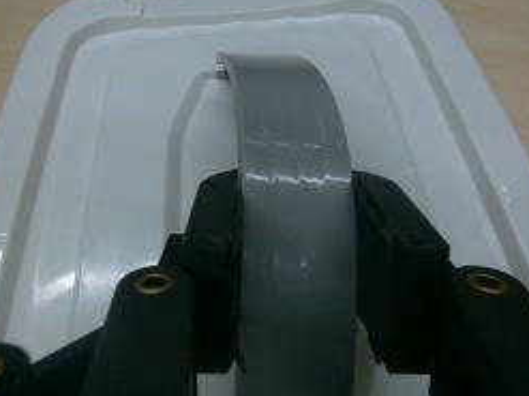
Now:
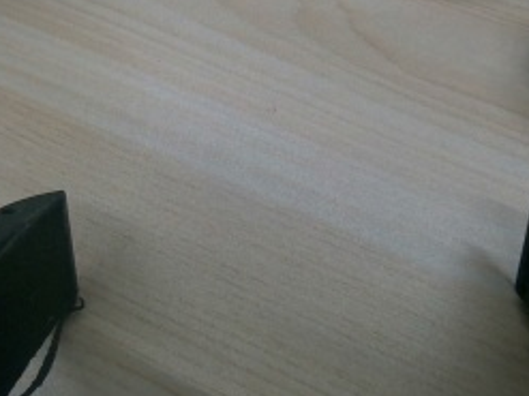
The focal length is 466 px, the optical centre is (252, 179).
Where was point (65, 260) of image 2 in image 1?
on the gripper
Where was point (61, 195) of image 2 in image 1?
on the gripper
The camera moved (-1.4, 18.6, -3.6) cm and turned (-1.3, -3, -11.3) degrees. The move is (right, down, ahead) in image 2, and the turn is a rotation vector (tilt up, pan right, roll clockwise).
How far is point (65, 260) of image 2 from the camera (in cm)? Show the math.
Same point in image 1: it moves with the camera, so can't triangulate
Depth ≈ 7.8 cm
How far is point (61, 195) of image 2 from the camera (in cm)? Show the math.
Same point in image 1: it moves with the camera, so can't triangulate
Depth ≈ 7.6 cm
